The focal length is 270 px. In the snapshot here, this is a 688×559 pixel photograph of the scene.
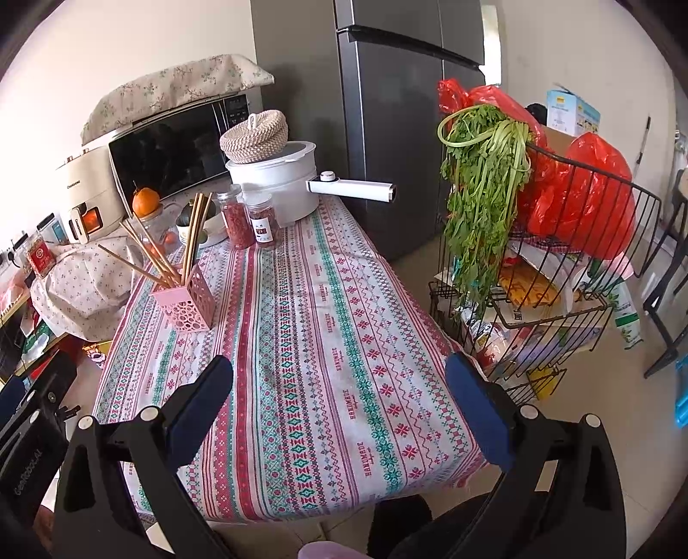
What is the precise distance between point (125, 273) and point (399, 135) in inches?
38.22

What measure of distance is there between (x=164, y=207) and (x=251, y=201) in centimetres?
32.9

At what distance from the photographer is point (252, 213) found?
1.734 feet

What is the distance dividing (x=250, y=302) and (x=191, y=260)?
0.13 m

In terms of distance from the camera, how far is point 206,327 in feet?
1.34

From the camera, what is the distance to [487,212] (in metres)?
0.22

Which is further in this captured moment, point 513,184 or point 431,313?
point 431,313

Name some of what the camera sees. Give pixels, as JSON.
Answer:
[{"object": "black wire rack", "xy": [581, 274]}]

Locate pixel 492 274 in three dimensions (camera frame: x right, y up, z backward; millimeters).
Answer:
(167, 10, -257)

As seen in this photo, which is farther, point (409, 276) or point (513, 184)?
point (409, 276)

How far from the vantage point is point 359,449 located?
25.1 centimetres

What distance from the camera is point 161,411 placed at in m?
0.06

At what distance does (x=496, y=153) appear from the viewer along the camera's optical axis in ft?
0.60

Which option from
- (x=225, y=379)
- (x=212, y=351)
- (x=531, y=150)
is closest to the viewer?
(x=225, y=379)

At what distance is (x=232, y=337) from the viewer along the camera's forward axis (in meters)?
0.40

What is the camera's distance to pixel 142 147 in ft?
1.72

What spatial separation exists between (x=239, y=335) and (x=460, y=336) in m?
0.39

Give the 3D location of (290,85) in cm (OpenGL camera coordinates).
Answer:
(-17.2, 69.3, -72.0)
